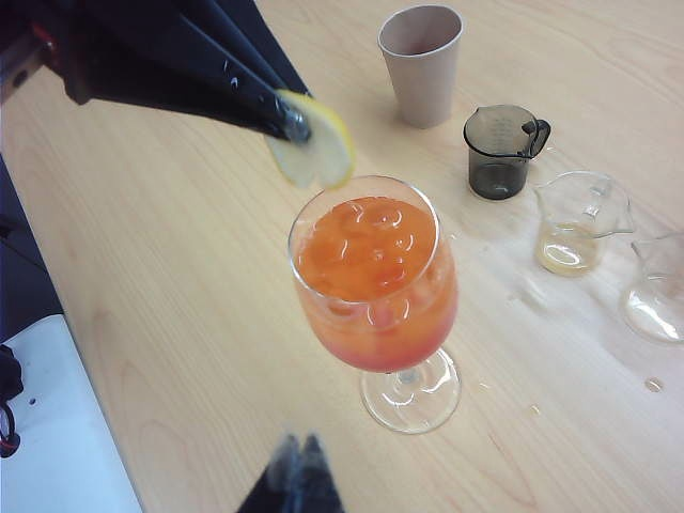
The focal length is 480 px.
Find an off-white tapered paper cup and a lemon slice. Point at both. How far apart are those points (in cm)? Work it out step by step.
Off-white tapered paper cup: at (419, 37), depth ≈ 47.4 cm
Lemon slice: at (324, 157), depth ≈ 18.4 cm
Gap in the image plane ≈ 19.1 cm
Depth gap = 47.4 − 18.4 = 29.0 cm
Straight-line distance = √(gap in the image plane² + depth gap²) = √(19.1² + 29.0²) = 34.7 cm
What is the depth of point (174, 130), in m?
0.584
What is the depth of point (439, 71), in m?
0.439
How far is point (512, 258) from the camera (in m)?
0.407
